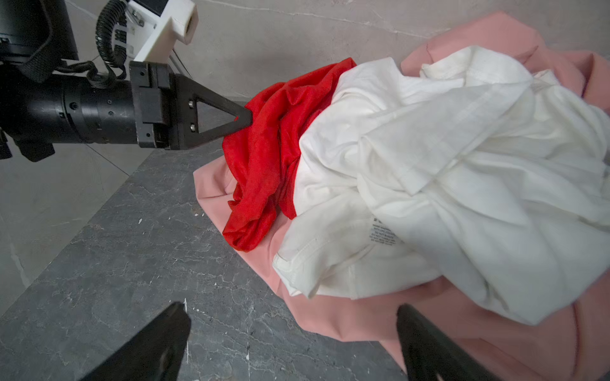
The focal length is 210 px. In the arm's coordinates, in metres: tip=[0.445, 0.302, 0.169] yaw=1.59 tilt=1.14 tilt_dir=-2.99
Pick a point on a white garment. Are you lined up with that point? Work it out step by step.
White garment: at (467, 151)
Where the gripper would land if lowered vertically: (329, 337)
Gap right in the picture ≈ 0.121 m
Gap up in the picture ≈ 0.093 m
Picture right, in the arm's axes = (cos(yaw), sin(yaw)) = (cos(1.59), sin(1.59)) = (-0.019, 1.000)
Picture up, in the arm's axes = (-sin(yaw), cos(yaw)) = (-1.000, -0.019)
Move = gap right · picture right + gap up · picture up = 0.121 · (-0.019, 1.000) + 0.093 · (-1.000, -0.019) = (-0.095, 0.119) m
Goal = tip + move = (0.445, 0.302) + (-0.095, 0.119) = (0.350, 0.421) m
Length of the move = √((-0.095)² + 0.119²) = 0.152 m
Lined up (within 0.02 m)? 0.152 ≥ 0.02, so no
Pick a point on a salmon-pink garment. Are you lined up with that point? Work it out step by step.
Salmon-pink garment: at (350, 322)
Where the gripper would land if lowered vertically: (329, 337)
Gap right in the picture ≈ 0.019 m
Gap up in the picture ≈ 0.009 m
Picture right, in the arm's axes = (cos(yaw), sin(yaw)) = (cos(1.59), sin(1.59)) = (-0.019, 1.000)
Picture up, in the arm's axes = (-sin(yaw), cos(yaw)) = (-1.000, -0.019)
Move = gap right · picture right + gap up · picture up = 0.019 · (-0.019, 1.000) + 0.009 · (-1.000, -0.019) = (-0.009, 0.019) m
Goal = tip + move = (0.445, 0.302) + (-0.009, 0.019) = (0.436, 0.321) m
Length of the move = √((-0.009)² + 0.019²) = 0.021 m
Lined up (within 0.02 m)? 0.021 ≥ 0.02, so no
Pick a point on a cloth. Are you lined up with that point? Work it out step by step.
Cloth: at (261, 148)
Where the gripper would land if lowered vertically: (329, 337)
Gap right in the picture ≈ -0.041 m
Gap up in the picture ≈ 0.151 m
Picture right, in the arm's axes = (cos(yaw), sin(yaw)) = (cos(1.59), sin(1.59)) = (-0.019, 1.000)
Picture up, in the arm's axes = (-sin(yaw), cos(yaw)) = (-1.000, -0.019)
Move = gap right · picture right + gap up · picture up = -0.041 · (-0.019, 1.000) + 0.151 · (-1.000, -0.019) = (-0.150, -0.044) m
Goal = tip + move = (0.445, 0.302) + (-0.150, -0.044) = (0.295, 0.258) m
Length of the move = √((-0.150)² + (-0.044)²) = 0.156 m
Lined up (within 0.02 m)? 0.156 ≥ 0.02, so no
